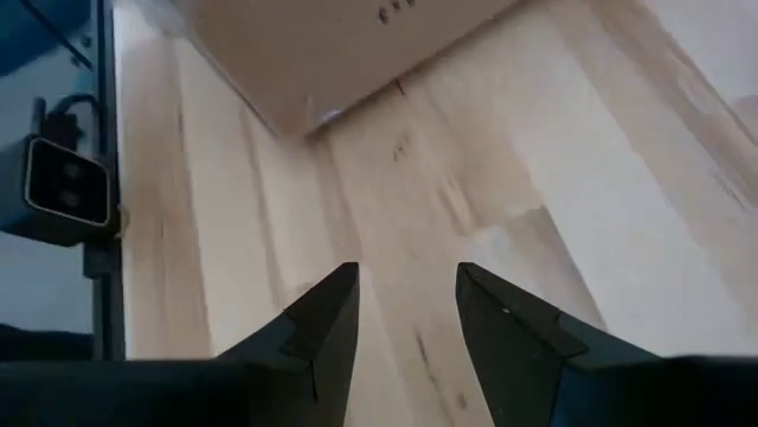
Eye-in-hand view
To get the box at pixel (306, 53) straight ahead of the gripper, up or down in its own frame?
The gripper should go up.
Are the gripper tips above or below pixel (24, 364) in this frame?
In the frame, the gripper tips are above pixel (24, 364).
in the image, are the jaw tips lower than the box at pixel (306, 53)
Yes.
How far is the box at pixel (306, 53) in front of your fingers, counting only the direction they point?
96 millimetres more.
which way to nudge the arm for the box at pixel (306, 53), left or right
Left for the box at pixel (306, 53).
